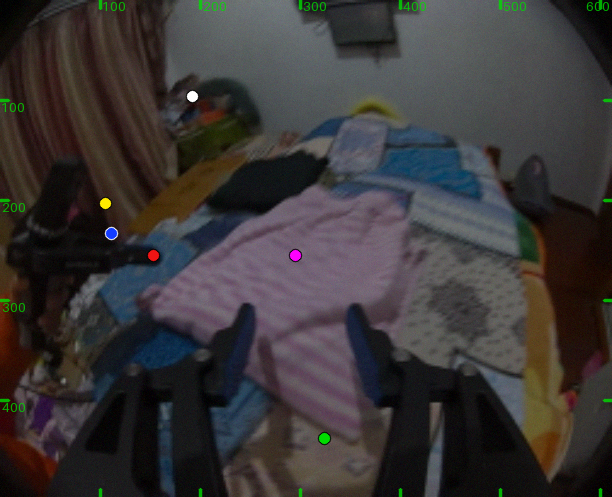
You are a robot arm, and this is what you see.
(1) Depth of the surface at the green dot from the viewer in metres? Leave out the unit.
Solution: 0.129
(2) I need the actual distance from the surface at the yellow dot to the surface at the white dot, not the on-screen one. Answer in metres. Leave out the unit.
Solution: 1.090
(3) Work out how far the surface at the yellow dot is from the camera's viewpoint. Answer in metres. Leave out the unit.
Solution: 1.190
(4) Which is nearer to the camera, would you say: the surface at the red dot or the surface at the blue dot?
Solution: surface at the red dot
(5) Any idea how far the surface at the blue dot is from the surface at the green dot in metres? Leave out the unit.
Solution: 1.757
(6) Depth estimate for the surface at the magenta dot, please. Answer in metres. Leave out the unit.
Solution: 0.261
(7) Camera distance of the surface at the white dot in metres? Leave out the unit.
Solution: 1.482
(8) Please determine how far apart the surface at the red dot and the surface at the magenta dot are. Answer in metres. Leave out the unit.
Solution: 0.155
